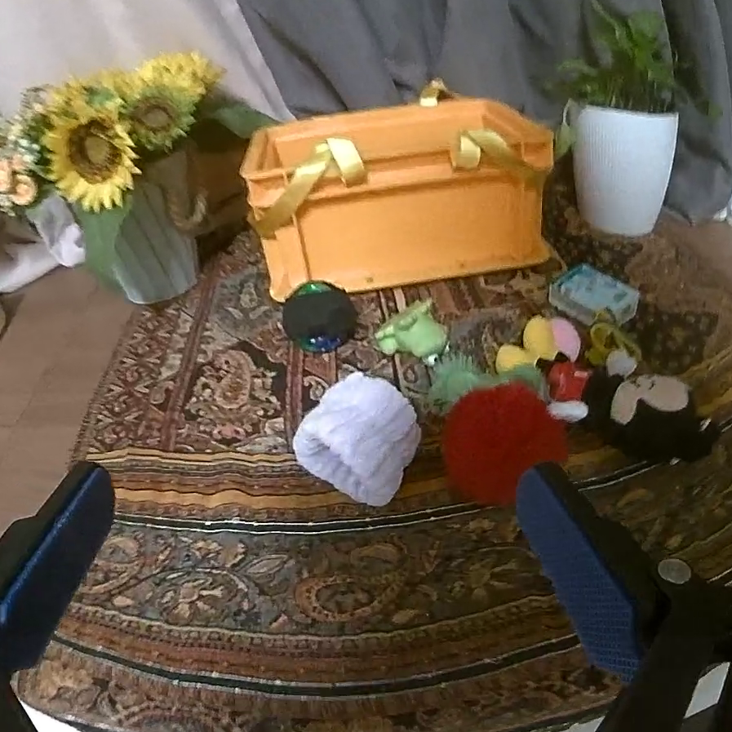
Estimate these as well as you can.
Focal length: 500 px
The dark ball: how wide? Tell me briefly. Somewhere near 60 millimeters.
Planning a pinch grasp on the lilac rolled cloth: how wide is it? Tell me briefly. About 68 millimeters, judging by the image.
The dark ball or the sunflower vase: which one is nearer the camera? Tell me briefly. The dark ball, I think.
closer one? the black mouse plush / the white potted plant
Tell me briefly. Going with the black mouse plush.
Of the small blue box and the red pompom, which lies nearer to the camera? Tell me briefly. Should be the red pompom.
